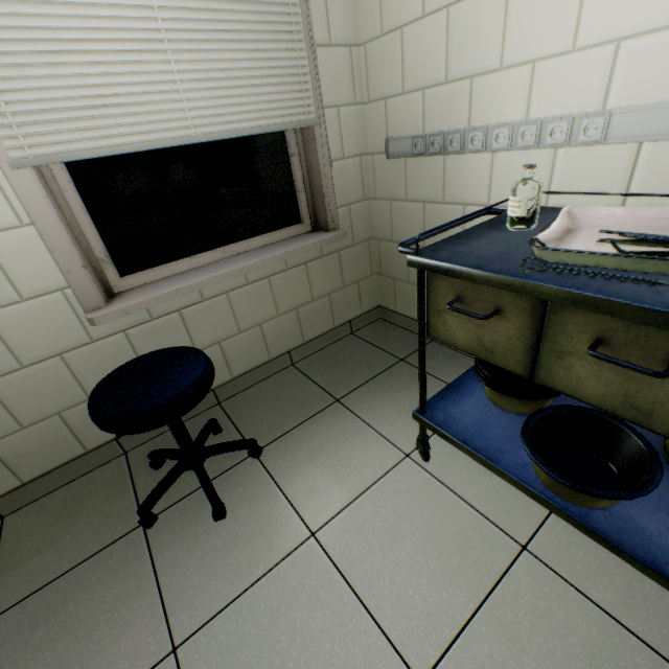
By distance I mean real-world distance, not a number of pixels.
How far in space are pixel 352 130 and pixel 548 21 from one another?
98 cm

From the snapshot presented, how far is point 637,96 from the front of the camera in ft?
3.38

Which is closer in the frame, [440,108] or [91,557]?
[91,557]

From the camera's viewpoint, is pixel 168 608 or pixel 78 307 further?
pixel 78 307

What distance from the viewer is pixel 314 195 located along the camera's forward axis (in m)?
1.95

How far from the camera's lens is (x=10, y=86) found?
41.8 inches

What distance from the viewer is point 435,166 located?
1669mm

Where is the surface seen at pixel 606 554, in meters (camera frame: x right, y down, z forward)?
(0.85, 0.68, 1.04)

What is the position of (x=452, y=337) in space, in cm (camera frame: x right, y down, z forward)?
(36, 1, 101)

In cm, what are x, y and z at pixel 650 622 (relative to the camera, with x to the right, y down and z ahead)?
(85, 77, 89)

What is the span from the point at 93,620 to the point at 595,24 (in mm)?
2469

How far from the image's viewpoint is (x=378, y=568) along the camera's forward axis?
1096mm

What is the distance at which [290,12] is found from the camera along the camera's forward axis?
146 centimetres

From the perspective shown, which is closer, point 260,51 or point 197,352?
point 197,352

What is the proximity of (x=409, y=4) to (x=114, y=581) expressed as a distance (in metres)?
2.56

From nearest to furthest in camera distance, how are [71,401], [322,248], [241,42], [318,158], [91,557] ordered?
1. [91,557]
2. [241,42]
3. [71,401]
4. [318,158]
5. [322,248]

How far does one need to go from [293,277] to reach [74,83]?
1172 millimetres

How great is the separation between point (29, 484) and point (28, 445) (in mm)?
188

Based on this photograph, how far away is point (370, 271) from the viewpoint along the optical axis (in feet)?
7.64

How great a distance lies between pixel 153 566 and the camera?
1204 millimetres

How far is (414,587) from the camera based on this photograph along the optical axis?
104cm

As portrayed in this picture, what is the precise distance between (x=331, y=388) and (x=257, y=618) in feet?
3.51

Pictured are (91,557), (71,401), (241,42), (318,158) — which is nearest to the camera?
(91,557)
